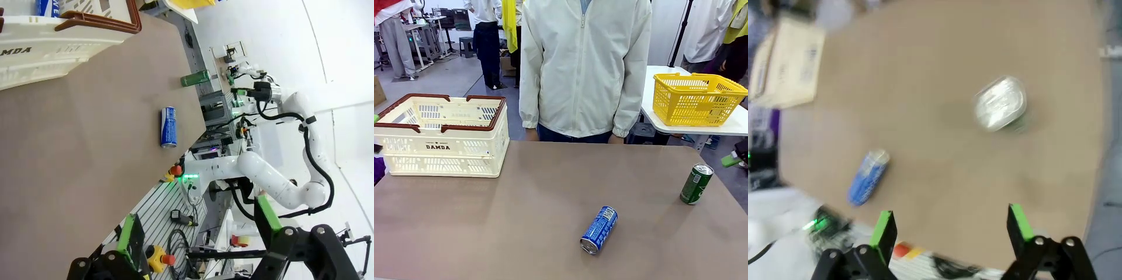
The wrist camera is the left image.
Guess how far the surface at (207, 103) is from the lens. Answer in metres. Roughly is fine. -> Roughly 2.85 m.
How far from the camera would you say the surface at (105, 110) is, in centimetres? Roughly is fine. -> Somewhere near 48 cm.
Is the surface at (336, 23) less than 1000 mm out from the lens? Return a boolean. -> false
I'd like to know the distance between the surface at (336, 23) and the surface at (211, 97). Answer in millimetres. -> Estimated: 2962 mm.
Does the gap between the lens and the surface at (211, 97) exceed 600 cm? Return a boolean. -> false
